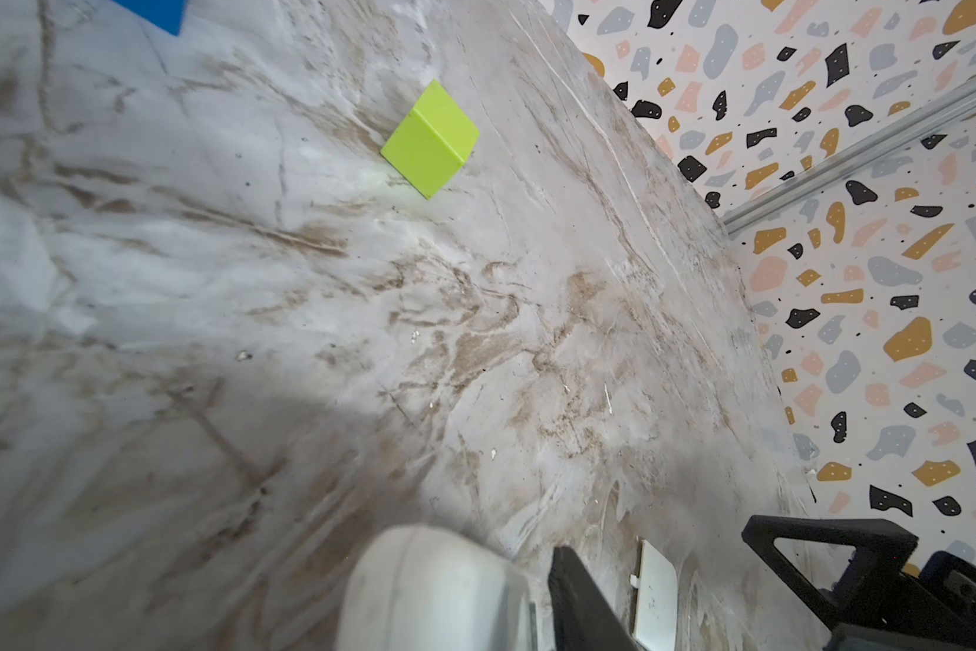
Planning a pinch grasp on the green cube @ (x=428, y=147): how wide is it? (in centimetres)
~3.9 centimetres
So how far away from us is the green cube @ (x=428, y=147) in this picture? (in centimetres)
~17.6 centimetres
